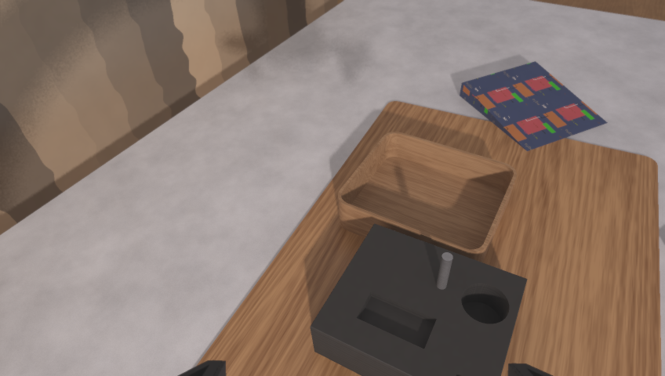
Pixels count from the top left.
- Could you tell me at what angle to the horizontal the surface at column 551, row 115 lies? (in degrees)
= 9
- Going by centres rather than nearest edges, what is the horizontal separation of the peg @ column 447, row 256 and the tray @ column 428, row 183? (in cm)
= 11.3
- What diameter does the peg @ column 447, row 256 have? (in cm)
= 0.7
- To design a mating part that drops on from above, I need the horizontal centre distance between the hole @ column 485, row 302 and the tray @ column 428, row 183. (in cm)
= 12.9
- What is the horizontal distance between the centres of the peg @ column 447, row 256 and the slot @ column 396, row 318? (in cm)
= 4.4
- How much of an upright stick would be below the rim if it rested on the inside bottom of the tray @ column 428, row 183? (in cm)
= 3.2
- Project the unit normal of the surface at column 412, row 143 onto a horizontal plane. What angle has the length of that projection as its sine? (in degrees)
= 90
